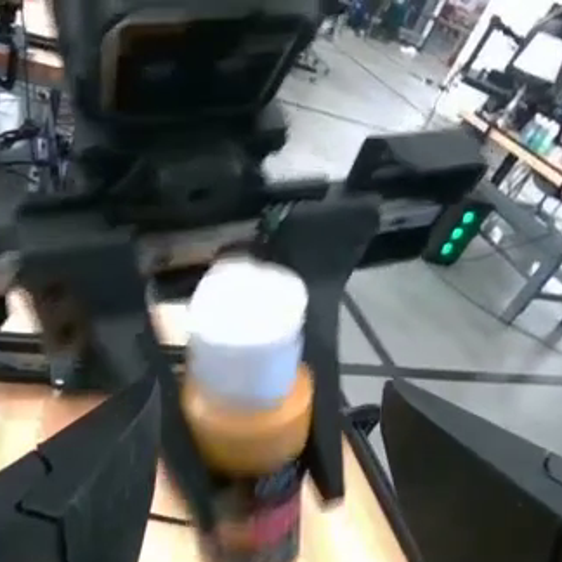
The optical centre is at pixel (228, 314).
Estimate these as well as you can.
Q1. where is the small amber bottle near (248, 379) relative to the camera? answer as x, y, z in meters, using x right, y up, z backward.
A1. 0.005, -0.015, -0.121

Q2. Tell me the x, y and z of the black label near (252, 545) as seen from the camera, in meters, with x right, y up, z backward.
A2. 0.007, -0.059, -0.140

